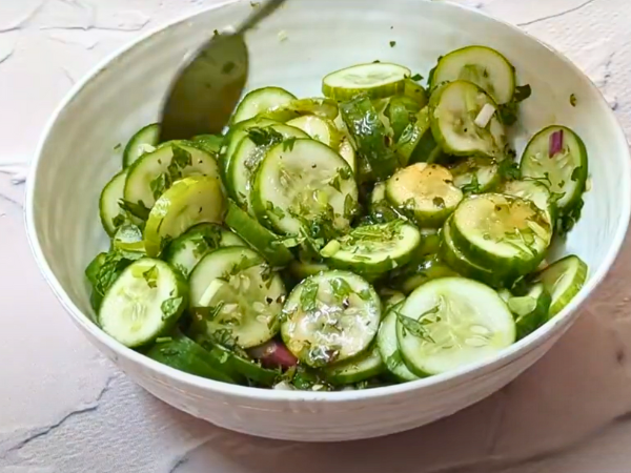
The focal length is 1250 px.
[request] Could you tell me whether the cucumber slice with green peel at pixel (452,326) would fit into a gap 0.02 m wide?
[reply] Nope.
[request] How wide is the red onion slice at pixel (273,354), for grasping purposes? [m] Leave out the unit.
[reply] 0.010
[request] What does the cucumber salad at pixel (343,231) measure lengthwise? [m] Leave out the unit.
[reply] 0.191
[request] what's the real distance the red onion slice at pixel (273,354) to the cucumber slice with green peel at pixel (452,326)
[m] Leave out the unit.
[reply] 0.069
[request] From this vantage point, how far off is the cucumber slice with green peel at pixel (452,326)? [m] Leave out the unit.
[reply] 0.430
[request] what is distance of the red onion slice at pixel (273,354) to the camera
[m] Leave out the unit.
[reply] 0.456
